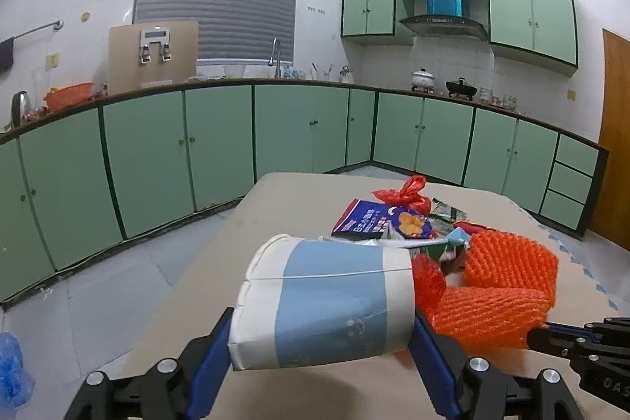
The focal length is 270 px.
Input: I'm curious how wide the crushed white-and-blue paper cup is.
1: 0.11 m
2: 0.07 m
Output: 2: 0.07 m
